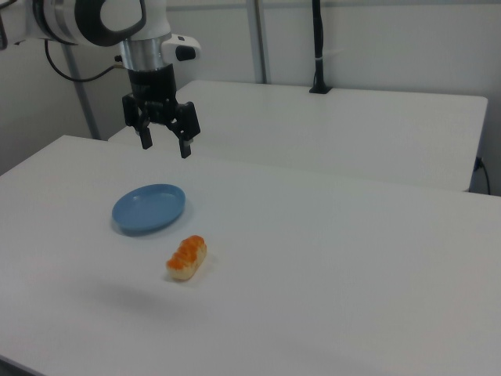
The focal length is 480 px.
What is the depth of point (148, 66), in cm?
75.7
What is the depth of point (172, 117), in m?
0.826
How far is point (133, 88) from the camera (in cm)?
79.9
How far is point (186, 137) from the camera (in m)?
0.824
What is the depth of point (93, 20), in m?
0.642
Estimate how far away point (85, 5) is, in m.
0.632
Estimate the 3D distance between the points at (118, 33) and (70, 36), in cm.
7.0
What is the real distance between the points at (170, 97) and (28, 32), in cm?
23.1
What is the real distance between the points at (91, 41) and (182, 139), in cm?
22.9
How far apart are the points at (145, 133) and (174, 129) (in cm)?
9.0
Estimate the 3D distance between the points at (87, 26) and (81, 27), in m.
0.009
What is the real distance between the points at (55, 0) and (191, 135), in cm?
28.7
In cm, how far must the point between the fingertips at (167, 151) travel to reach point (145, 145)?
4.5
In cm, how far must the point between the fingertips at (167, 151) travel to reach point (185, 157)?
5.0
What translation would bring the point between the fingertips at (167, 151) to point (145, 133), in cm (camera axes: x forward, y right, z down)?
0.2, -4.1, -3.4
